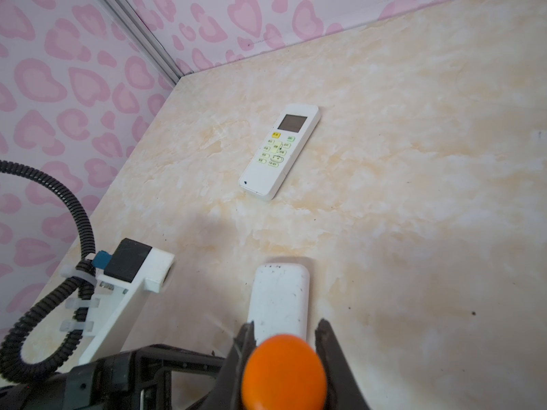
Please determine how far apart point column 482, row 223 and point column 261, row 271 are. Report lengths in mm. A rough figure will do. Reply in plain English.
~185 millimetres
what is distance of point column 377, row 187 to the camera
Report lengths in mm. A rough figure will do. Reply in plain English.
Its depth is about 222 millimetres.
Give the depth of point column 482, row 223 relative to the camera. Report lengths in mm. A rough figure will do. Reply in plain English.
Looks like 169 millimetres.
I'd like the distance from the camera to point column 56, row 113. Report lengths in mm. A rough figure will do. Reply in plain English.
It's 486 millimetres away.
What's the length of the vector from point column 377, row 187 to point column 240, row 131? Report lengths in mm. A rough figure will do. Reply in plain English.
About 236 millimetres, straight-line.
